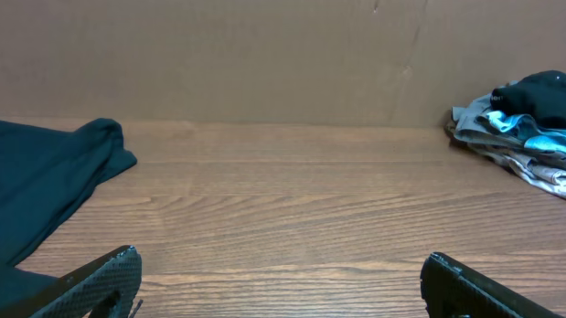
Input: What is the true 3D distance from the spot at pixel column 352, row 219 to the spot at pixel column 204, row 37, in cm?
Output: about 39.1 cm
Input: What is the true 3D distance from the spot at pixel column 465, row 260 to the spot at pixel column 381, row 100, in cm?
Output: about 38.7 cm
Input: What is the true 3D distance from the spot at pixel column 281, row 288 to the spot at pixel column 266, row 217, in cm?
Output: about 10.0 cm
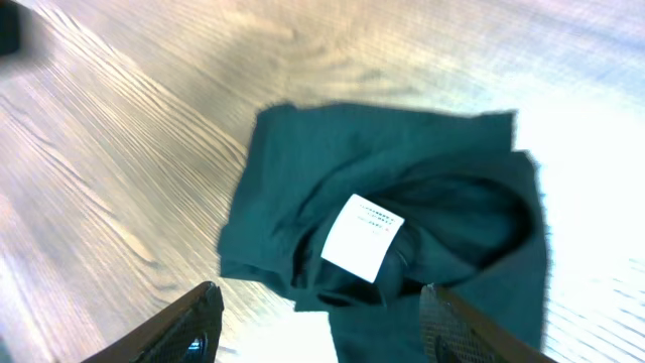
Input: What is the true 3D distance from the spot at pixel column 503, row 49 to the spot at pixel column 29, row 213, in cm?
Output: about 61.6 cm
Input: What is the true 3D distance from the spot at pixel column 135, row 93 to the spot at pixel column 191, row 143, in cm?
Output: about 12.1 cm
Input: What is the true 3D distance from the spot at pixel column 272, row 81 to the spot at pixel column 374, row 255, in cm?
Output: about 23.6 cm
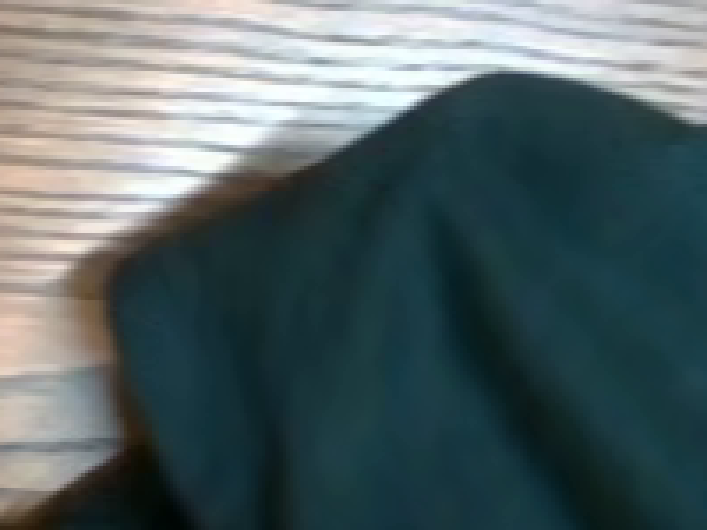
Input: What is the true 3D distance from the spot at pixel column 694, row 475 to the spot at pixel column 535, row 227, in cm?
Output: about 3.7 cm
Input: What is the true 3D distance from the spot at pixel column 171, row 284 to the spot at pixel column 684, row 454, in cm?
Output: about 7.2 cm
Input: What is the true 3D distance from the spot at pixel column 111, row 471 to the spot at pixel column 517, row 203, in cm?
Output: about 8.9 cm
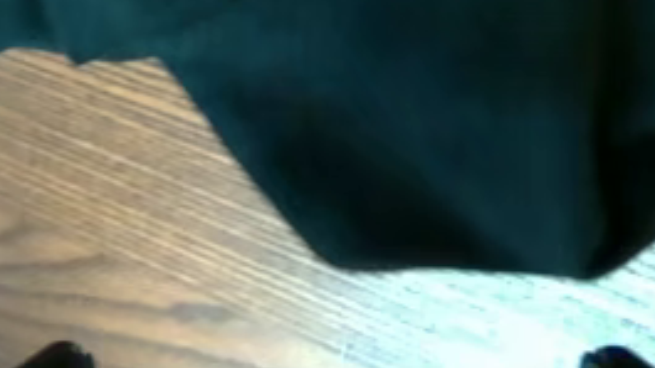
Input: What is the true 3D distance from the spot at pixel column 238, row 181 to the spot at pixel column 196, row 208, in cm?
Output: about 2.0 cm
Input: What is the true 3D distance from the spot at pixel column 470, row 277 to the spot at pixel column 374, row 280, in cm?
Output: about 2.8 cm
Input: What is the true 3D distance from the spot at pixel column 40, row 277 to the spot at pixel column 154, row 203, in cm?
Output: about 6.9 cm
